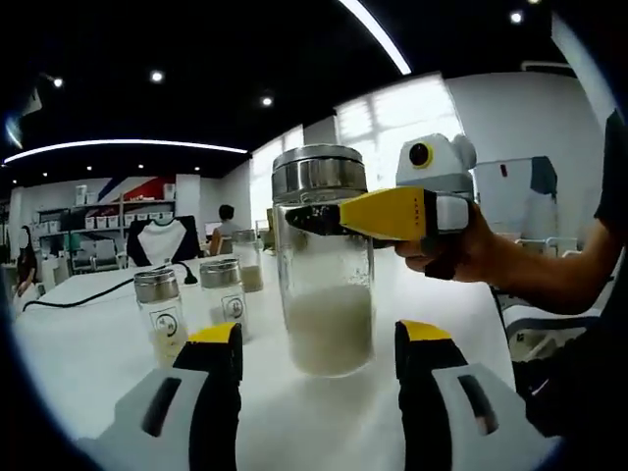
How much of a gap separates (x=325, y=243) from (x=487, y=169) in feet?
7.629

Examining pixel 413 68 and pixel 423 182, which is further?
pixel 413 68

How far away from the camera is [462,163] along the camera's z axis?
0.476ft

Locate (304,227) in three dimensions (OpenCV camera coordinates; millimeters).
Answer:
(-7, -3, 90)

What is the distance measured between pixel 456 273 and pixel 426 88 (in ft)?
9.080

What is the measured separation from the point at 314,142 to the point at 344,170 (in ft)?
10.530

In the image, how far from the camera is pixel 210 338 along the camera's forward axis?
8.4cm

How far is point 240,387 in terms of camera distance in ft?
0.377

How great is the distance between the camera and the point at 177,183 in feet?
13.096

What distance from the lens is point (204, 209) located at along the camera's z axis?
15.261ft

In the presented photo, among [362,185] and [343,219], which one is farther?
[362,185]

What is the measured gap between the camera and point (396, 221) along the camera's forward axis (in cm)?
8.4

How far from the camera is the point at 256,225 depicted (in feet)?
13.261

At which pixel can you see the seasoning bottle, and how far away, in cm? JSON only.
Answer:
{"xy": [323, 260], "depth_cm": 9.1}

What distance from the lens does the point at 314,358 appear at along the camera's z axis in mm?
95

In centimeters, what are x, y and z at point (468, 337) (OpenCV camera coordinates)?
(14.1, 9.7, 14.0)

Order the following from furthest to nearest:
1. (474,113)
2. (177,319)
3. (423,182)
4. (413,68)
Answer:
(413,68) → (474,113) → (423,182) → (177,319)

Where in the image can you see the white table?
(88, 343)

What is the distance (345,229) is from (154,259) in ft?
3.793
